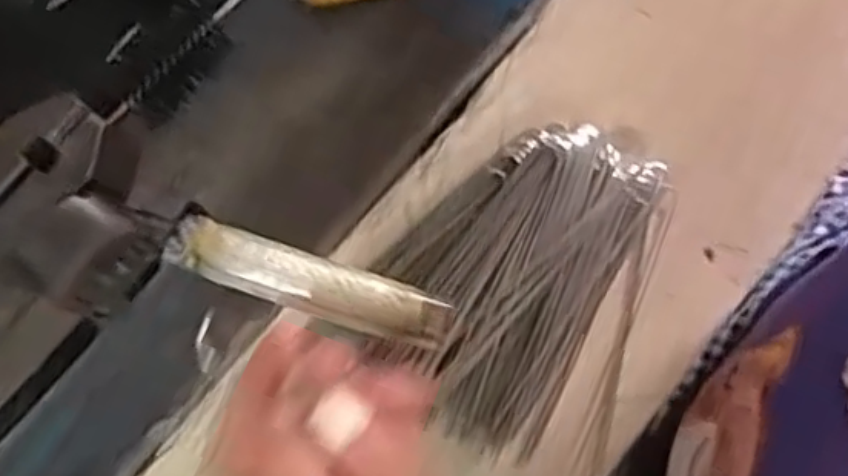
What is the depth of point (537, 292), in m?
0.39
